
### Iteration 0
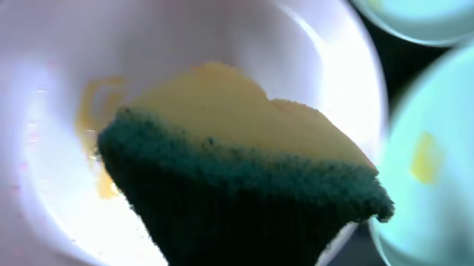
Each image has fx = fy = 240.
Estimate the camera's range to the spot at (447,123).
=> 161 millimetres.
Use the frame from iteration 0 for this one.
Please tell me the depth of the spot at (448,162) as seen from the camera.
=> 173 millimetres.
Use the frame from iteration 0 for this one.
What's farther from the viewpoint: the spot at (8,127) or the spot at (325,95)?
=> The spot at (325,95).

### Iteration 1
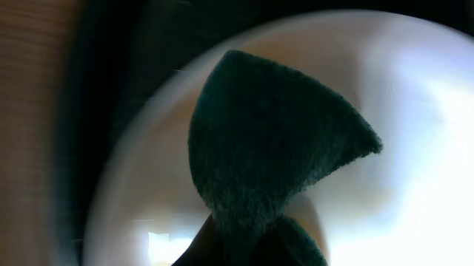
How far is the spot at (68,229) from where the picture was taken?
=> 104 millimetres.
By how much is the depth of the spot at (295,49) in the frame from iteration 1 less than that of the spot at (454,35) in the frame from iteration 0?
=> 29 millimetres.

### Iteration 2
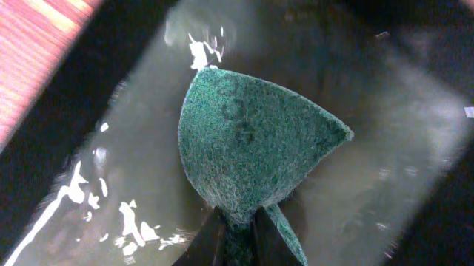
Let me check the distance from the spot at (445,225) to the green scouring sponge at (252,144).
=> 122 millimetres.
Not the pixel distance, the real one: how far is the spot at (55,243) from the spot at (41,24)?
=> 105 millimetres.

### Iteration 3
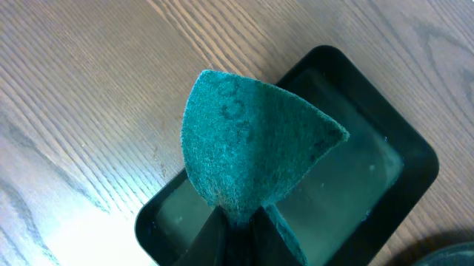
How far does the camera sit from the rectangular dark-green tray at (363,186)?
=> 275 millimetres.
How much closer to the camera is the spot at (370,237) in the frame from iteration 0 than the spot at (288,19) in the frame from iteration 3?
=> 120 millimetres.
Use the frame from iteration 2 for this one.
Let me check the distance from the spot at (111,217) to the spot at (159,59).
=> 82 millimetres.

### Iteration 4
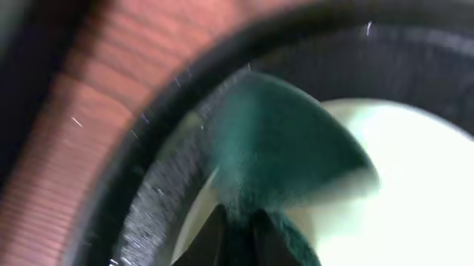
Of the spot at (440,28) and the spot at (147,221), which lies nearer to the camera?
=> The spot at (147,221).
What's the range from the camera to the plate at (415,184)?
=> 134 millimetres.
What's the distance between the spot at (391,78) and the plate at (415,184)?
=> 64 millimetres.
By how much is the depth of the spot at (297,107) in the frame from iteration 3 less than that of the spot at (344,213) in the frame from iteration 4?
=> 32 millimetres.
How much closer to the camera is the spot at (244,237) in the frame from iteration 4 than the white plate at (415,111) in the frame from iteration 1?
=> 28 millimetres.
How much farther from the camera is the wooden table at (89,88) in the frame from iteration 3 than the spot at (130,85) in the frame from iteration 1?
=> 153 millimetres.
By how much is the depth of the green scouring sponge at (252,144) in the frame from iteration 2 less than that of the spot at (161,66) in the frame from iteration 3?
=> 179 millimetres.
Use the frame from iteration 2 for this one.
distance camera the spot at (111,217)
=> 119 millimetres.
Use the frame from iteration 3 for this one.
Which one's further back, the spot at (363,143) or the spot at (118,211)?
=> The spot at (363,143).
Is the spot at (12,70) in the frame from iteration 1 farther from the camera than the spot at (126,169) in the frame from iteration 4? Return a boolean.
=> False
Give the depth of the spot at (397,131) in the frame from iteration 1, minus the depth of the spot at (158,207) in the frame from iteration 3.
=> -134 millimetres.
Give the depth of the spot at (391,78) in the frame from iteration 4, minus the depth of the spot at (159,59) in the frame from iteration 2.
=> 28 millimetres.
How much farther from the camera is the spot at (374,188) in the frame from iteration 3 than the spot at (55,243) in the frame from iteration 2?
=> 160 millimetres.
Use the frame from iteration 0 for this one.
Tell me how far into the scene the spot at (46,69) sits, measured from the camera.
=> 87 millimetres.
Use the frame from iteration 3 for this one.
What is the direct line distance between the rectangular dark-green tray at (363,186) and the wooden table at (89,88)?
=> 318 millimetres.
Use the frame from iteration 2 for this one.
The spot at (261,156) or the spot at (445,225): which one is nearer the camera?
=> The spot at (261,156).
